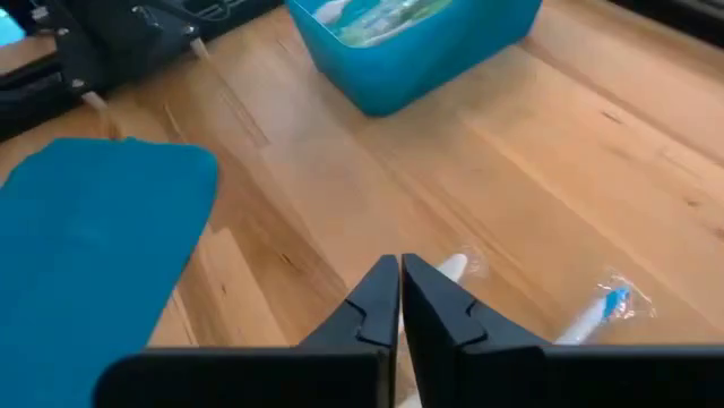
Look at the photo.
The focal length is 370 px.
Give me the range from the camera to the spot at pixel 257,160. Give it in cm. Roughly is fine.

27 centimetres

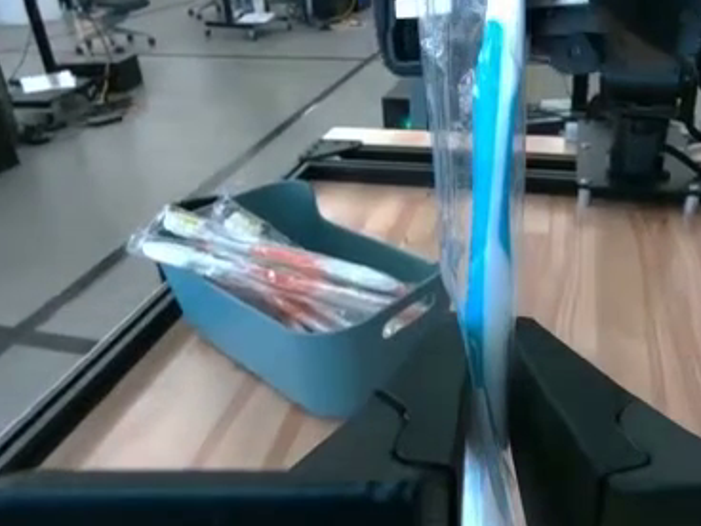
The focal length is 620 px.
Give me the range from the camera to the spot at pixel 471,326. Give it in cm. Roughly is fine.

9 centimetres

